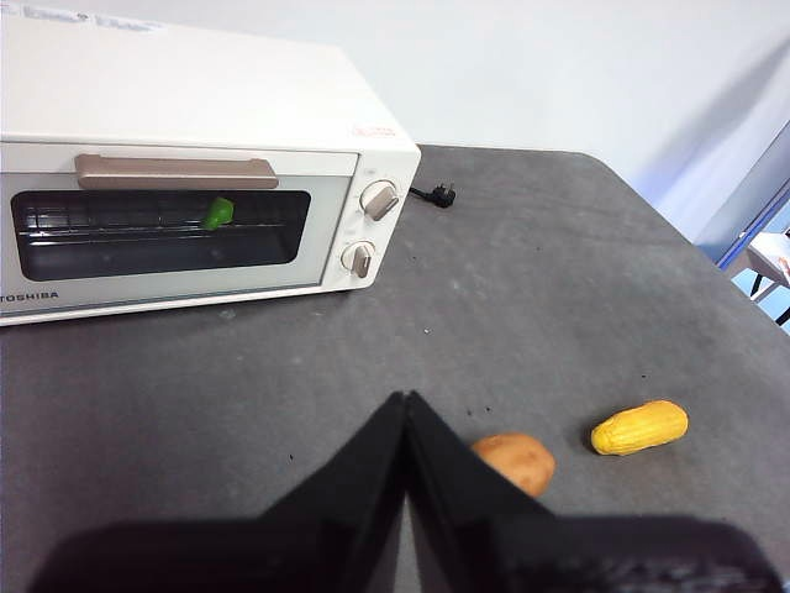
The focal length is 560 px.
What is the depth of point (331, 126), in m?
0.481
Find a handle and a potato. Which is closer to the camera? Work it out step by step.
Handle: pixel (100, 172), depth ≈ 36.9 cm
Potato: pixel (516, 456), depth ≈ 48.2 cm
Comparison: 36.9 < 48.2
Closer: handle
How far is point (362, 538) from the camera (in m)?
0.077
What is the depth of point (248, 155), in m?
0.430
